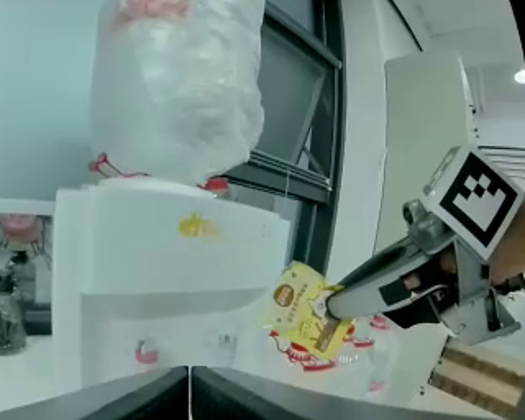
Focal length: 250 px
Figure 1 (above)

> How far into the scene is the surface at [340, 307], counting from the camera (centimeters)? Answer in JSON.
{"estimate_cm": 24.0}
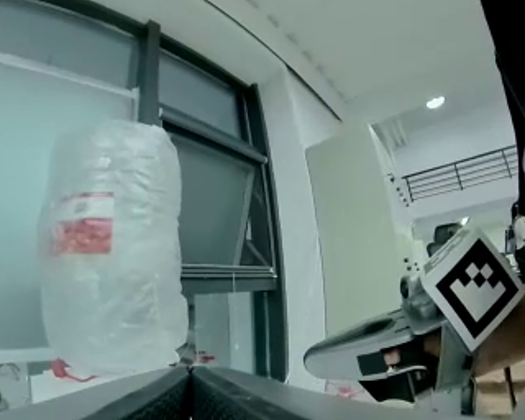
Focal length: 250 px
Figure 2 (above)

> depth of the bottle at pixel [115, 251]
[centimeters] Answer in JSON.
{"estimate_cm": 32.5}
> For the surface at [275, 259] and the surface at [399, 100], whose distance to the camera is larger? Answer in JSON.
{"estimate": "surface at [399, 100]"}
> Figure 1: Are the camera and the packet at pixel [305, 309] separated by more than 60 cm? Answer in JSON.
{"estimate": false}
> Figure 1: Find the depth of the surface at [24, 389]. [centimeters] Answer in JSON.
{"estimate_cm": 28.8}
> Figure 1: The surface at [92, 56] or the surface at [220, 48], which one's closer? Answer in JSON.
{"estimate": "surface at [220, 48]"}
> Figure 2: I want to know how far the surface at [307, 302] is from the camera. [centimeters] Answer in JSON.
{"estimate_cm": 152.3}
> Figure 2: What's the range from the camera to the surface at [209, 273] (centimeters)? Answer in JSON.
{"estimate_cm": 121.1}
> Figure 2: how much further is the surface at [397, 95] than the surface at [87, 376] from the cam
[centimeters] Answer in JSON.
{"estimate_cm": 253.9}
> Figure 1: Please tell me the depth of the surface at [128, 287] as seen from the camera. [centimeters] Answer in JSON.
{"estimate_cm": 21.7}
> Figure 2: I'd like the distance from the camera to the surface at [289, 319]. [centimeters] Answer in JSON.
{"estimate_cm": 156.9}
